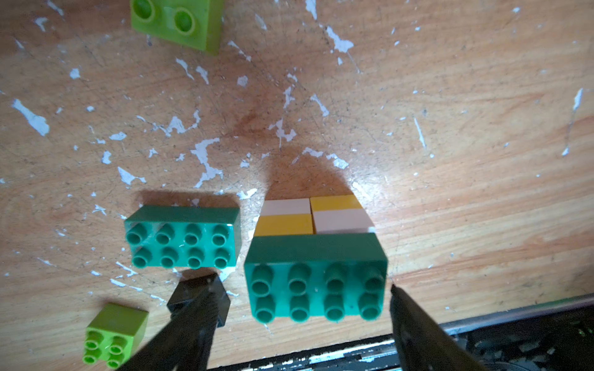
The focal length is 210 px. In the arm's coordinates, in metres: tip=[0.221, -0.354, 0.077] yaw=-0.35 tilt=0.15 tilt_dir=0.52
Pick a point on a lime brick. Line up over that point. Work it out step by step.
Lime brick: at (112, 334)
Going straight down, the gripper lands at: (300, 298)
Offset right in the image ≈ -0.135 m
Offset up in the image ≈ -0.072 m
Image right, in the arm's axes = (cos(yaw), sin(yaw)) = (cos(-0.35), sin(-0.35)) = (0.939, -0.343)
Image up, in the arm's axes = (-sin(yaw), cos(yaw)) = (0.343, 0.939)
Move = offset right × image right + offset up × image up = -0.135 × (0.939, -0.343) + (-0.072) × (0.343, 0.939) = (-0.151, -0.021) m
Goal = tip + move = (0.221, -0.354) + (-0.151, -0.021) = (0.070, -0.375) m
Distance to move = √((-0.151)² + (-0.021)²) = 0.152 m
Already lined up (within 0.02 m)? 0.152 ≥ 0.02, so no
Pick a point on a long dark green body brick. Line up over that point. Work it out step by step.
Long dark green body brick: at (316, 283)
Going straight down, the gripper lands at: (300, 298)
Offset right in the image ≈ 0.008 m
Offset up in the image ≈ 0.007 m
Image right, in the arm's axes = (cos(yaw), sin(yaw)) = (cos(-0.35), sin(-0.35)) = (0.939, -0.343)
Image up, in the arm's axes = (-sin(yaw), cos(yaw)) = (0.343, 0.939)
Move = offset right × image right + offset up × image up = 0.008 × (0.939, -0.343) + 0.007 × (0.343, 0.939) = (0.010, 0.004) m
Goal = tip + move = (0.221, -0.354) + (0.010, 0.004) = (0.231, -0.350) m
Distance to move = √(0.010² + 0.004²) = 0.011 m
Already lined up (within 0.02 m)? 0.011 < 0.02, so yes
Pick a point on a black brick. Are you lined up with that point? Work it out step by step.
Black brick: at (192, 289)
Going straight down, the gripper lands at: (300, 298)
Offset right in the image ≈ -0.075 m
Offset up in the image ≈ -0.043 m, ignoring height (the point only appears above the landing spot because of the viewpoint)
Image right, in the arm's axes = (cos(yaw), sin(yaw)) = (cos(-0.35), sin(-0.35)) = (0.939, -0.343)
Image up, in the arm's axes = (-sin(yaw), cos(yaw)) = (0.343, 0.939)
Move = offset right × image right + offset up × image up = -0.075 × (0.939, -0.343) + (-0.043) × (0.343, 0.939) = (-0.085, -0.015) m
Goal = tip + move = (0.221, -0.354) + (-0.085, -0.015) = (0.136, -0.369) m
Distance to move = √((-0.085)² + (-0.015)²) = 0.086 m
Lined up (within 0.02 m)? 0.086 ≥ 0.02, so no
